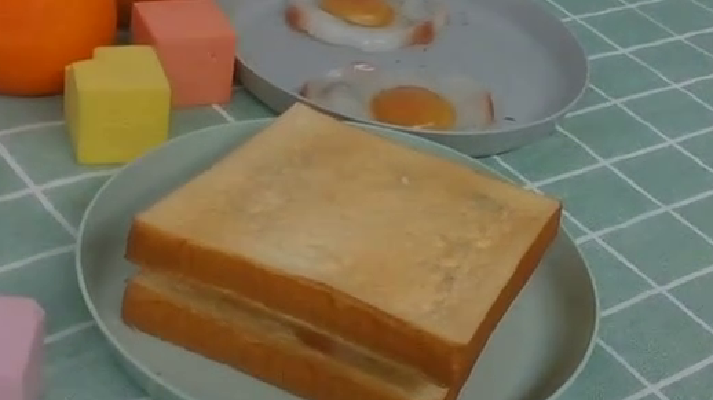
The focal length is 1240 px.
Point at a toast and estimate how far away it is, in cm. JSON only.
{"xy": [381, 243], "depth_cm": 40.6}
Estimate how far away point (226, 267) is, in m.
0.388
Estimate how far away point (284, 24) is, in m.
0.618
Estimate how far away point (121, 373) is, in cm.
39.9
